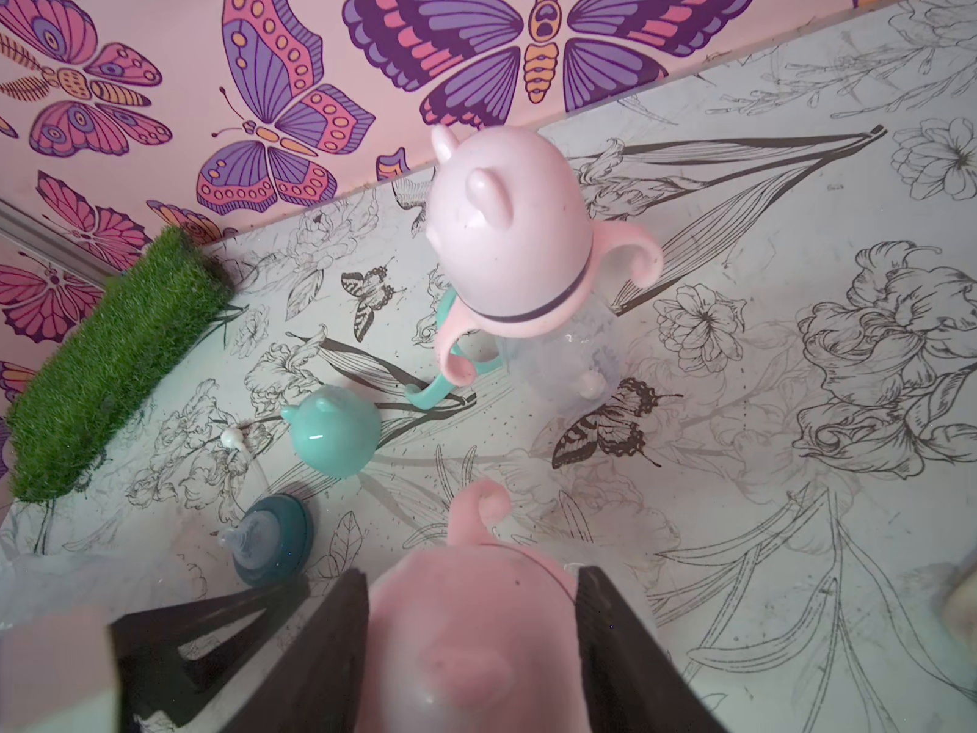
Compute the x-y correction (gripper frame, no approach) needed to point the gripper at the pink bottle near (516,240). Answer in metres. right: 0.015 metres and up: 0.057 metres
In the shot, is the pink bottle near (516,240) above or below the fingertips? above
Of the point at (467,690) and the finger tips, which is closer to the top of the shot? the finger tips
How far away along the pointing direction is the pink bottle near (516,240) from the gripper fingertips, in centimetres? 9.1 centimetres
